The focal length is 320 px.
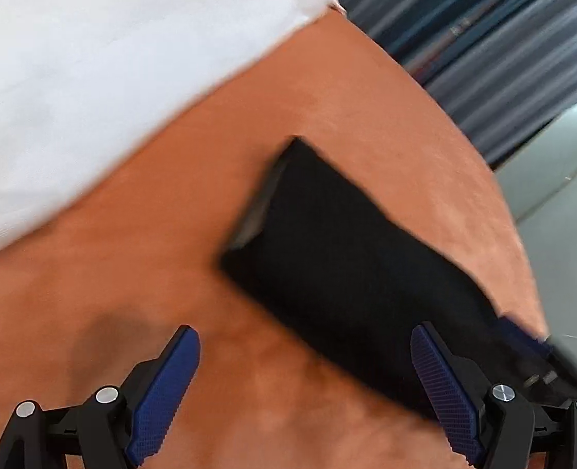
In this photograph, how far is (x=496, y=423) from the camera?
56 millimetres

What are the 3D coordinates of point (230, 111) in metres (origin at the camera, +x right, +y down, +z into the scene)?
(-0.057, -0.119, 0.292)

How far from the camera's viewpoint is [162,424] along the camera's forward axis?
75 mm

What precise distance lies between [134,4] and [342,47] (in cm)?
68.0

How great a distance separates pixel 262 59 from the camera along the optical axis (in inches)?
15.85

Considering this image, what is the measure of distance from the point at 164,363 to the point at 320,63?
23.53 inches

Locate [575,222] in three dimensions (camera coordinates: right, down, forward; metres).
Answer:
(2.005, -0.102, 1.558)

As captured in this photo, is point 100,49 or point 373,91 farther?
point 373,91

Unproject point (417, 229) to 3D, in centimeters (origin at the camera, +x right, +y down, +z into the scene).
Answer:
(17.5, -0.8, 41.1)

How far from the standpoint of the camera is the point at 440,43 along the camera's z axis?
5.101 feet

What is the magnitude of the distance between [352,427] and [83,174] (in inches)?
9.29

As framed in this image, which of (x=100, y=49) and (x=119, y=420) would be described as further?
(x=100, y=49)

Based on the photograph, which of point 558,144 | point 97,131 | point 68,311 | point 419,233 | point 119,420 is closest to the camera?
point 119,420

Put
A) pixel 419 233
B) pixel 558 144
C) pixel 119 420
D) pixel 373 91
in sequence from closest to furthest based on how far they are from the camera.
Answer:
1. pixel 119 420
2. pixel 419 233
3. pixel 373 91
4. pixel 558 144

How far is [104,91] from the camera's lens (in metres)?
0.182

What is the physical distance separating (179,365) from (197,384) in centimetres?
6.7

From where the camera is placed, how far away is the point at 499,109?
5.503 feet

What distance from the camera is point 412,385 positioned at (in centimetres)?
21.2

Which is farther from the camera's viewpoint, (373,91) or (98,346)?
(373,91)

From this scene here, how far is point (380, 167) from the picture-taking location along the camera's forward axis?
17.34 inches

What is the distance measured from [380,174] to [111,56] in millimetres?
358

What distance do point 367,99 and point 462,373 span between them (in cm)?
62.2

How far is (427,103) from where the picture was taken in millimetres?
1152
